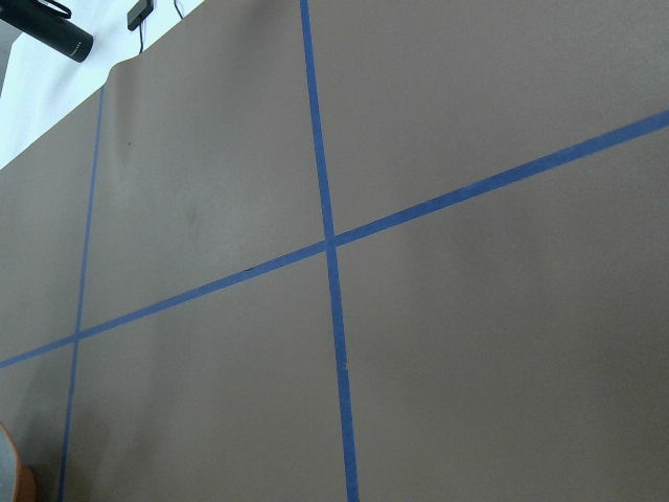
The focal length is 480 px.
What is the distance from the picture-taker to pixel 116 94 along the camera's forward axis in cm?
71.9

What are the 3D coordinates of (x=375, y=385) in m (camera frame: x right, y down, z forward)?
(0.030, 0.099, 0.350)

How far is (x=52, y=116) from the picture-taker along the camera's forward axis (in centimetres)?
110.2

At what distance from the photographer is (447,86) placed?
1.242 feet

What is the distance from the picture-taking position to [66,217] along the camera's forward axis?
71.6cm

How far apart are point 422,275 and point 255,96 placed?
0.954ft

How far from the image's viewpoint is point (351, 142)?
42.2 cm

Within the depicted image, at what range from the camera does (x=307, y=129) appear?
0.46 meters

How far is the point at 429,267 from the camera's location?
349 mm

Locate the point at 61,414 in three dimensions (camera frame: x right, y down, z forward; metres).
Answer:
(-0.335, 0.203, 0.589)

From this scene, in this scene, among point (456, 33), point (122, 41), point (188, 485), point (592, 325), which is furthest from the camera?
point (122, 41)

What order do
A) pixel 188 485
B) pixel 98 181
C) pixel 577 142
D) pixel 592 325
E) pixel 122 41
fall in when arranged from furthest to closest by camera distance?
1. pixel 122 41
2. pixel 98 181
3. pixel 188 485
4. pixel 577 142
5. pixel 592 325

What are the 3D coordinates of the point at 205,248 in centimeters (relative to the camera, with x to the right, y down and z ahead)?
(-13.5, -0.1, 50.4)

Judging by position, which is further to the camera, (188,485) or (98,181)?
(98,181)

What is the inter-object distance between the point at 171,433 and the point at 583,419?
14.34 inches

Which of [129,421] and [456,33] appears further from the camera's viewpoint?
[129,421]

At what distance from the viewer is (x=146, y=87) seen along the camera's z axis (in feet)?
2.19

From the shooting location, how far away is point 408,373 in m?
0.34

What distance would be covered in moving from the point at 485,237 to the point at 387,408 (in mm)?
138

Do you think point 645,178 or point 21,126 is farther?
point 21,126

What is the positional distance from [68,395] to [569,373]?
1.858 feet

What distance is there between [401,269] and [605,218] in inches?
5.43

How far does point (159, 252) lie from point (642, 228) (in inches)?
18.43
